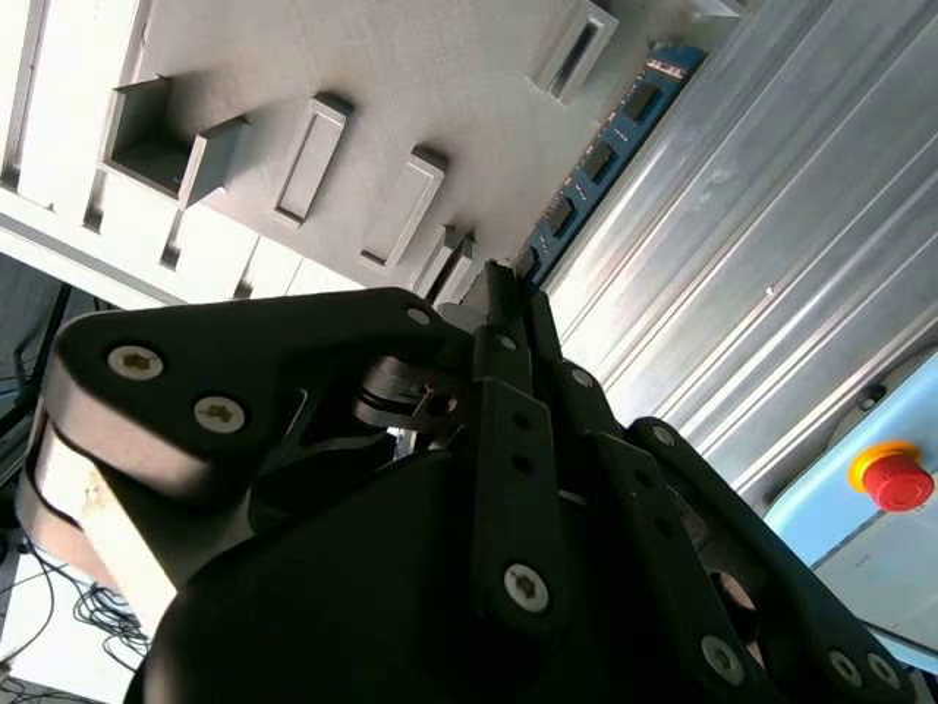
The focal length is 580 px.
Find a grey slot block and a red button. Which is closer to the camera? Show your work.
Grey slot block: at (578, 37), depth ≈ 21.7 cm
Red button: at (897, 483), depth ≈ 29.0 cm
Comparison: 21.7 < 29.0
Answer: grey slot block
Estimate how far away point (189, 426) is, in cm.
7.1
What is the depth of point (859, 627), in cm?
9.2
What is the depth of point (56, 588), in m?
1.557
